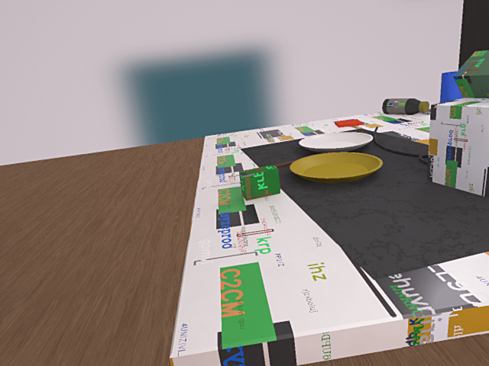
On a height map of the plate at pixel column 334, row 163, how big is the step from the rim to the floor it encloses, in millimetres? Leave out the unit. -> 14
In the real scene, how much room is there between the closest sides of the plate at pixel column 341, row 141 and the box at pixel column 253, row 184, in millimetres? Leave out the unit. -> 179
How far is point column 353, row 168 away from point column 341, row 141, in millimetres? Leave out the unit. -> 204
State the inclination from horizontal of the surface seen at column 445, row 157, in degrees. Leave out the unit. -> 90
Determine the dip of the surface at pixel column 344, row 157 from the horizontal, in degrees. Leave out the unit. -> 38
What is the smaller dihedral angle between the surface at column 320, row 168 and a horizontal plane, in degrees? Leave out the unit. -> 1
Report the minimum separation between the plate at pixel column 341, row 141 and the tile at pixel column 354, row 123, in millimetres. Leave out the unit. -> 158
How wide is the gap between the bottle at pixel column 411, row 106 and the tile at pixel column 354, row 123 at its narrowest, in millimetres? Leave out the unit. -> 107
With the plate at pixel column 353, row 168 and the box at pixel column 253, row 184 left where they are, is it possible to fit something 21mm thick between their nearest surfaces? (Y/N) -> Y
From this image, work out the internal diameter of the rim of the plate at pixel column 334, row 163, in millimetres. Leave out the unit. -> 137
